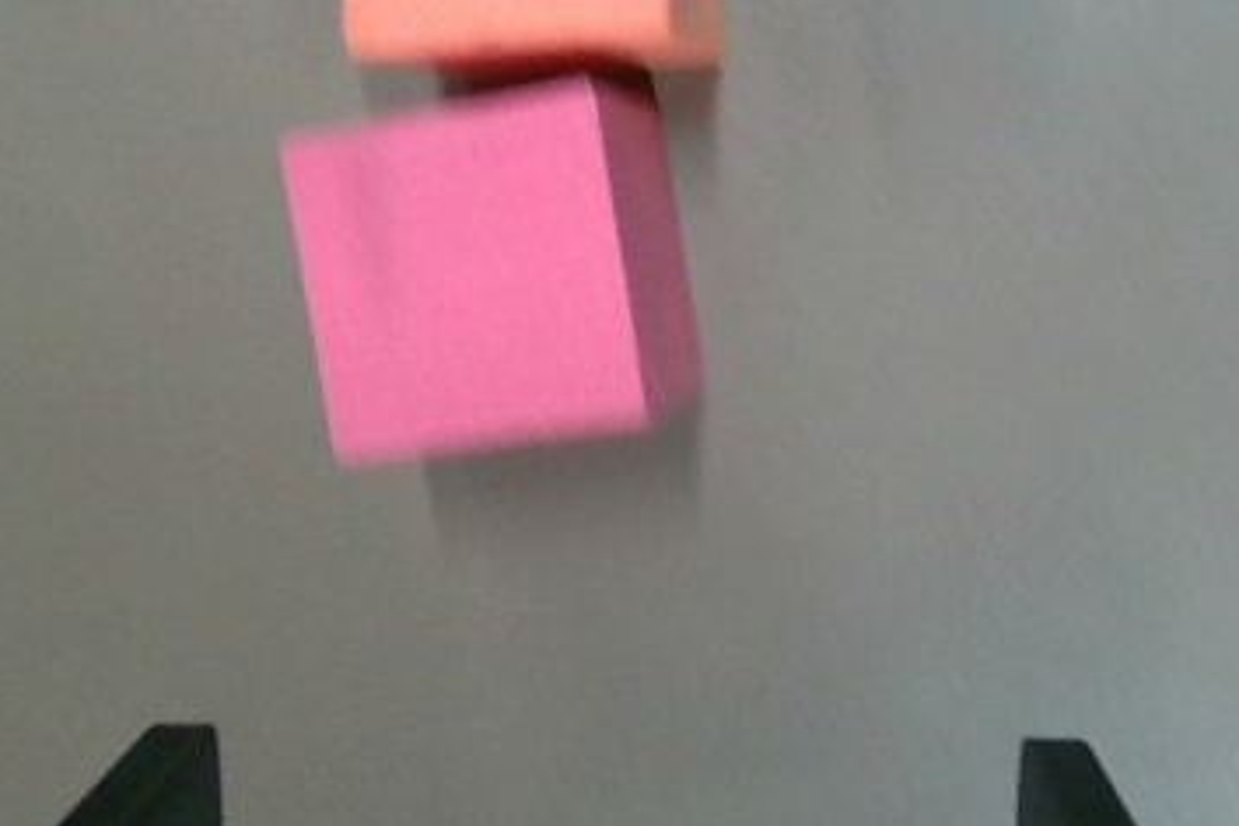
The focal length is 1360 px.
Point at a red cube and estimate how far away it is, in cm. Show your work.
Position in the image: (488, 271)
Edge pixels: (310, 308), (675, 240)
Size in pixels = sqrt((675 - 310)^2 + (308 - 240)^2) = 371 px
Real size ≈ 7.2 cm
Depth = focal length * real size / size in pixels = 1360 * 7.2 / 371 = 26.4 cm
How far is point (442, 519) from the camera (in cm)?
31.2
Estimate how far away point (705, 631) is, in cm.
30.3
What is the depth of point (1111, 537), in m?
0.286
